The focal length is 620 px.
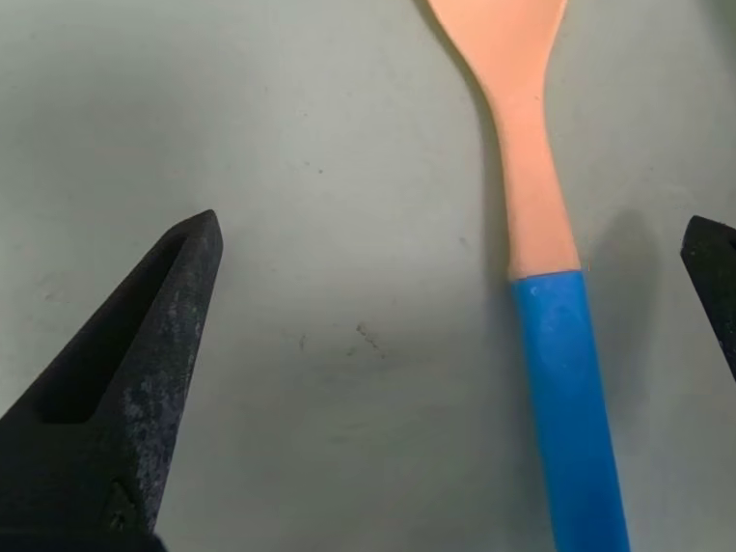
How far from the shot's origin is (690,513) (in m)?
0.137

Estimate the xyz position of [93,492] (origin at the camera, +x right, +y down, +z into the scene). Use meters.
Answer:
(-0.030, 0.024, 0.071)

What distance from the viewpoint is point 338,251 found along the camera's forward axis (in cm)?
13.8

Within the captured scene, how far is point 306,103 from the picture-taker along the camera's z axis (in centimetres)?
13.9

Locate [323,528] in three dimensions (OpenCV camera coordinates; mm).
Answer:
(-10, 55, 139)

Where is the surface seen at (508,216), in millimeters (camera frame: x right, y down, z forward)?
(30, -13, 130)

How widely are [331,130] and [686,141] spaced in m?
0.081

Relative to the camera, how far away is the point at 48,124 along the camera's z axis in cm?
13.9

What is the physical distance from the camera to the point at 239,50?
13.9cm

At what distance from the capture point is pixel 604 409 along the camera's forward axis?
0.124 meters

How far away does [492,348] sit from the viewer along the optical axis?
5.42 inches

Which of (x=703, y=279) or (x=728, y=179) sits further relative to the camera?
(x=728, y=179)

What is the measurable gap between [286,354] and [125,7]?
8.5 cm

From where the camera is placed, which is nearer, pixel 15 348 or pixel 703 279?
pixel 703 279

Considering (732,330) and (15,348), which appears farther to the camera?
(15,348)

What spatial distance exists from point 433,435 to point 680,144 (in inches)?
3.43

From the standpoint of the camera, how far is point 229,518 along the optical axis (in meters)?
0.139

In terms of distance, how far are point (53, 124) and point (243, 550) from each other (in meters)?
0.103

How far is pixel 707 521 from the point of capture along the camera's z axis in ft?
0.450

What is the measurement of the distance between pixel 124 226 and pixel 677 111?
12.8cm

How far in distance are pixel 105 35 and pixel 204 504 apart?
106mm
